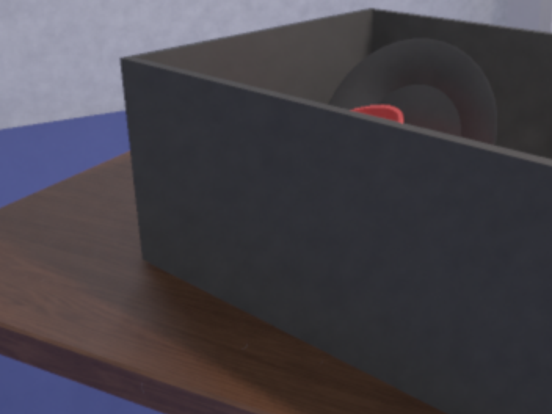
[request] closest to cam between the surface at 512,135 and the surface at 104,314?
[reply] The surface at 104,314.
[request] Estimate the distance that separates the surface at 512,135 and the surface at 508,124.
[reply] 0.4 in.
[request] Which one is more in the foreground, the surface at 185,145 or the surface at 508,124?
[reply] The surface at 185,145.
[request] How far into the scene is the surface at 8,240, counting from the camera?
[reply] 27.2 in.
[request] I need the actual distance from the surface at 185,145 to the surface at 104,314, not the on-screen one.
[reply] 5.4 in.
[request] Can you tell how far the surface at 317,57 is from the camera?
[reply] 28.0 in.
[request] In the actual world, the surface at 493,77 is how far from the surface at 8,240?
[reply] 18.0 in.
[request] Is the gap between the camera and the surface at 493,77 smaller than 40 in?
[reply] Yes.
